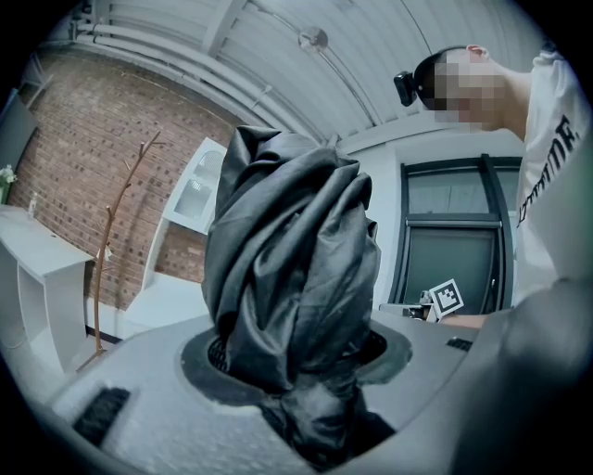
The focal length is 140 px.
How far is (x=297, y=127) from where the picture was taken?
1.202 meters

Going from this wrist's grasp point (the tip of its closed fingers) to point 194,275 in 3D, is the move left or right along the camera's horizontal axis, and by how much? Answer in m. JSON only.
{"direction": "left", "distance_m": 0.929}

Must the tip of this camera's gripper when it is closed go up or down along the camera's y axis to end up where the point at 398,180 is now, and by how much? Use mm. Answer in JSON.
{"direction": "up", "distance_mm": 609}

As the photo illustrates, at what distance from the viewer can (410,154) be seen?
1125mm

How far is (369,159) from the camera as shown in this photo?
137.3 centimetres

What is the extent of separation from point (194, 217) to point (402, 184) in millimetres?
1884

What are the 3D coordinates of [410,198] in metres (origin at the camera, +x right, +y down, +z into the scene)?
(1.277, -0.445, 1.295)

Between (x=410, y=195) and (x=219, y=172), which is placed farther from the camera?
(x=410, y=195)

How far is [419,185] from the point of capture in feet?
4.041

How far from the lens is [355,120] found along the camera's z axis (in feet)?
4.182

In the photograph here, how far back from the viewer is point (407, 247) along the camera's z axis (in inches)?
41.23

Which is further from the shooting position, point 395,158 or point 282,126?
point 282,126

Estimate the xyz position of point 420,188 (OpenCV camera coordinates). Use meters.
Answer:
(1.387, -0.548, 1.224)

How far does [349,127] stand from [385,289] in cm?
181.4

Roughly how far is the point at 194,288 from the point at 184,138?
1.358m

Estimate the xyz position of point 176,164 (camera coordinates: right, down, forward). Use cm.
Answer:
(-104.7, -63.4, 91.0)

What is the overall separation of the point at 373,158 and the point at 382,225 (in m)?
0.856

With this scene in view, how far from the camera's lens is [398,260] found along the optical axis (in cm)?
103.1

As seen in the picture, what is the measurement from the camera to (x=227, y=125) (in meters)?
1.159

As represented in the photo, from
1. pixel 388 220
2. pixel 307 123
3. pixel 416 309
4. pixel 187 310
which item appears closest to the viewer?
pixel 416 309

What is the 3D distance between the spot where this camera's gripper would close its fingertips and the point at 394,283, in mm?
1243

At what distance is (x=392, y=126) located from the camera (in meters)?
1.106

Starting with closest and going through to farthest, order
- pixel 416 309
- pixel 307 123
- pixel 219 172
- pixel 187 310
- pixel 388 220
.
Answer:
1. pixel 416 309
2. pixel 187 310
3. pixel 219 172
4. pixel 388 220
5. pixel 307 123

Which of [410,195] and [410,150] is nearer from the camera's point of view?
[410,150]

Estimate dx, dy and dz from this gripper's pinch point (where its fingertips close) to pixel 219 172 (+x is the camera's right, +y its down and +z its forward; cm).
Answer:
(-58.0, -53.5, 78.9)

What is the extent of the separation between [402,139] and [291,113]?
132.7 centimetres

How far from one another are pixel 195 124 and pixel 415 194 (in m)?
2.414
